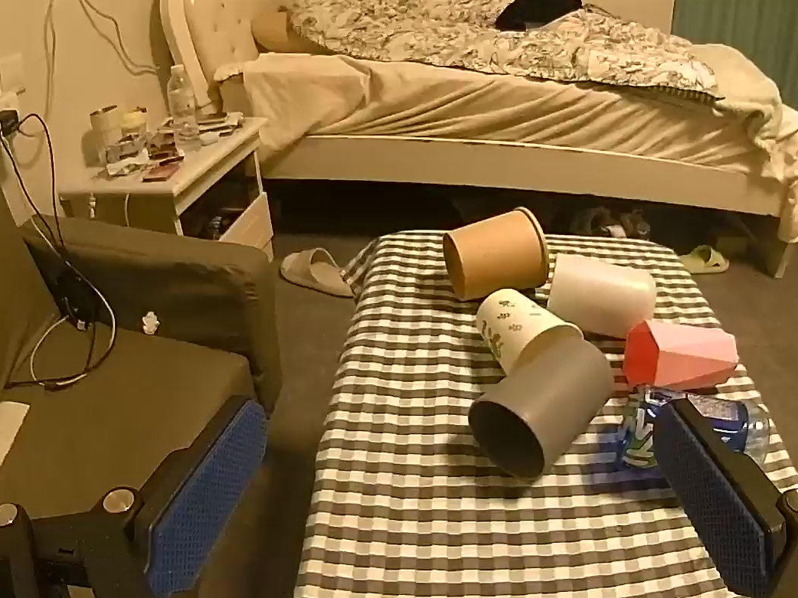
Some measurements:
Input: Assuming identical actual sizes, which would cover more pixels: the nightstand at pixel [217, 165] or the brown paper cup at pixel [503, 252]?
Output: the brown paper cup
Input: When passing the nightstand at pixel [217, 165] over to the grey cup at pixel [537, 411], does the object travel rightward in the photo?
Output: yes
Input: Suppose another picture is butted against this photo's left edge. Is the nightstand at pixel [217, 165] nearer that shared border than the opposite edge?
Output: yes
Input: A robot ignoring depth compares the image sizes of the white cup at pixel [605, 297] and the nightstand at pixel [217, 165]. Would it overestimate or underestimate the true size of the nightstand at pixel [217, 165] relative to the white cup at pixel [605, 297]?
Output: underestimate
